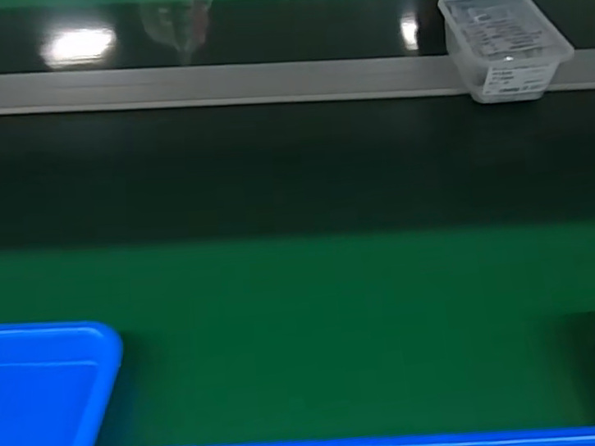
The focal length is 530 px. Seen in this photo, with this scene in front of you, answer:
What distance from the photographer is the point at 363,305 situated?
0.740m

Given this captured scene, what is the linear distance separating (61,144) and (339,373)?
1343 mm

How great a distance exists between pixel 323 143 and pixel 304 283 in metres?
0.200

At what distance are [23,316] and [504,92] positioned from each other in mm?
1610

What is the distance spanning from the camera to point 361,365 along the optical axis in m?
0.731

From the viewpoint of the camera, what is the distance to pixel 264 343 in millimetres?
748

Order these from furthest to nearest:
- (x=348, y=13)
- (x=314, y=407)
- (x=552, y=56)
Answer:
(x=348, y=13) > (x=314, y=407) > (x=552, y=56)

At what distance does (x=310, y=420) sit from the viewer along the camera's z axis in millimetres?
718

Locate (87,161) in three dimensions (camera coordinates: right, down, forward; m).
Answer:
(-0.665, -0.203, 1.755)

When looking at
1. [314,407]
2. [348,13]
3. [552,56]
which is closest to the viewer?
[552,56]

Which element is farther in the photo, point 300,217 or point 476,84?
point 300,217

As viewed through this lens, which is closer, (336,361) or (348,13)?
(336,361)

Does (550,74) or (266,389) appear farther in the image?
(266,389)

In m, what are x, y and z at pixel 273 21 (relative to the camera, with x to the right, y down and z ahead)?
(-0.049, -0.447, 1.149)

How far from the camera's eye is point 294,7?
3.612 ft

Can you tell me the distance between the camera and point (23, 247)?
5.715ft

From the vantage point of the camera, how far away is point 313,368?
0.736 meters

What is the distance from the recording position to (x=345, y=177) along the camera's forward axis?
29.57 inches

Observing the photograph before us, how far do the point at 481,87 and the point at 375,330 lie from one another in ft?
1.155

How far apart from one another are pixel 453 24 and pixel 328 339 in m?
0.440

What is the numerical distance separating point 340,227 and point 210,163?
0.207 meters

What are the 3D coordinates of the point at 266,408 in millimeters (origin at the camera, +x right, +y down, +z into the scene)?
(-37, 240, 727)

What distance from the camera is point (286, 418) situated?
721mm
